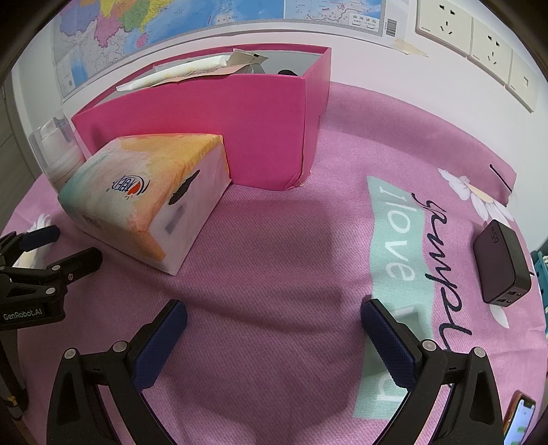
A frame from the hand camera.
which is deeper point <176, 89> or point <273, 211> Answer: That would be point <273, 211>.
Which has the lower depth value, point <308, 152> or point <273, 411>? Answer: Point <273, 411> is closest.
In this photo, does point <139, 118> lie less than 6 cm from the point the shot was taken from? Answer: No
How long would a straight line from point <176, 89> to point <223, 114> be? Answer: I'd say 3.8 cm.
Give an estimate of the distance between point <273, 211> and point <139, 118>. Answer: Just about 13.2 cm.
